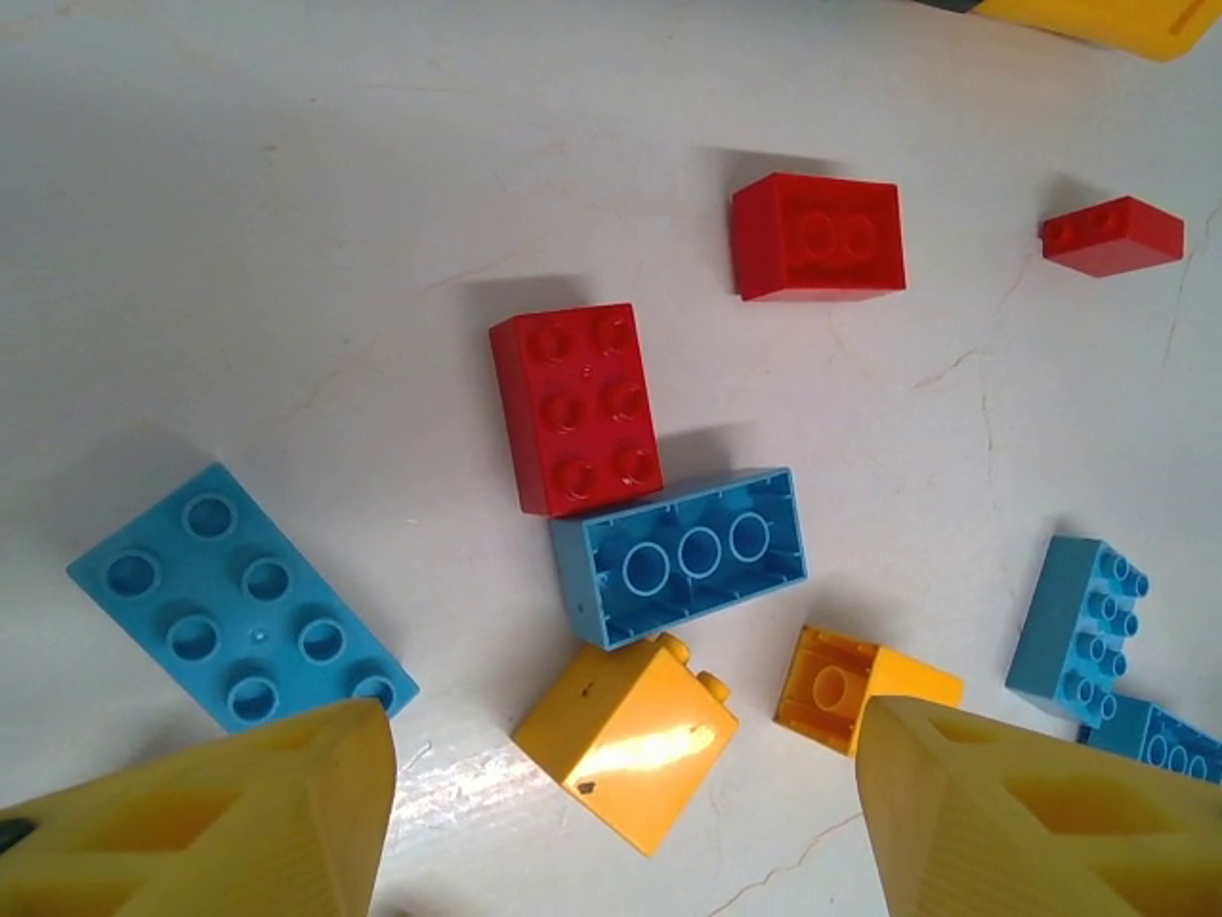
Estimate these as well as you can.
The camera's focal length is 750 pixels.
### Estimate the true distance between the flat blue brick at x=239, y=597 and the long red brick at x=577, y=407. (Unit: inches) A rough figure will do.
around 3 inches

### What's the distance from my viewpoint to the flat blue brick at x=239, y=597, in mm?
around 145 millimeters

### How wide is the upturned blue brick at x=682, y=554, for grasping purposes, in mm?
around 34 millimeters

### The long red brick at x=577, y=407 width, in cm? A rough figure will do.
around 4 centimeters

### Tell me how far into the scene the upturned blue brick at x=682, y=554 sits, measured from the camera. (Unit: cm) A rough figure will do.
around 20 centimeters

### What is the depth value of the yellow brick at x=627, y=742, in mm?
around 170 millimeters

